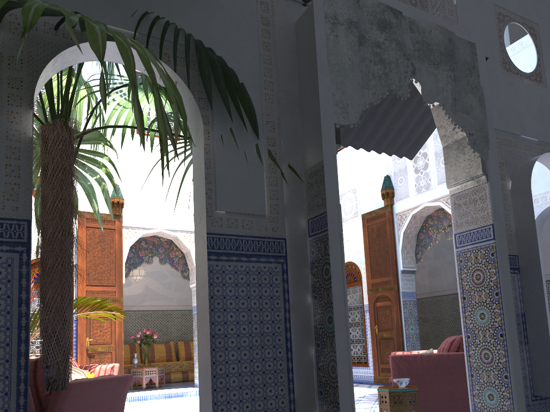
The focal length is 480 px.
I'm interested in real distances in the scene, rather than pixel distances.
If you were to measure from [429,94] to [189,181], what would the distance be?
5.06 metres

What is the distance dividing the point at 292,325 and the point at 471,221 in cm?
134

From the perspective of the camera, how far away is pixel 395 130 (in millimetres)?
3705

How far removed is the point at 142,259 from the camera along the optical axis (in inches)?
271

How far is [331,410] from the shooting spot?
2.09 metres

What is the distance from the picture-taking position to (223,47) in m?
2.47

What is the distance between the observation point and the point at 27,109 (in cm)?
193

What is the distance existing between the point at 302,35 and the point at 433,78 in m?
0.75

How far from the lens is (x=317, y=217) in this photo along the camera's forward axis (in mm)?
2369

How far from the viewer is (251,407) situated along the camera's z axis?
202 centimetres

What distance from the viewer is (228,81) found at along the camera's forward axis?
7.67 ft

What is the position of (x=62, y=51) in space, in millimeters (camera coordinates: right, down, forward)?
(-870, -623, 2070)

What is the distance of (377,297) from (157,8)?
526 cm

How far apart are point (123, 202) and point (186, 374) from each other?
131 inches

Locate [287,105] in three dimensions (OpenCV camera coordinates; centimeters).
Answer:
(6, -52, 259)

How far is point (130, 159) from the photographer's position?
22.8ft

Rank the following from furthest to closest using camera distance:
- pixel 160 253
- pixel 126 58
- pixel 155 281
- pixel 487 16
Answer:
1. pixel 155 281
2. pixel 160 253
3. pixel 487 16
4. pixel 126 58

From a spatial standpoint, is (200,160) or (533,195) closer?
(200,160)

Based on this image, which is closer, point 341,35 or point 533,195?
point 341,35

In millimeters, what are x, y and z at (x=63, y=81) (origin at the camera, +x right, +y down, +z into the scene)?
(-1505, -871, 3566)

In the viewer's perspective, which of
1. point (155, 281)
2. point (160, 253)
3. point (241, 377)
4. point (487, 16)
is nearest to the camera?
point (241, 377)

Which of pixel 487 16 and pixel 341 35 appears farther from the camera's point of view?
pixel 487 16

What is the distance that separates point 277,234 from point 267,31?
1.07 metres
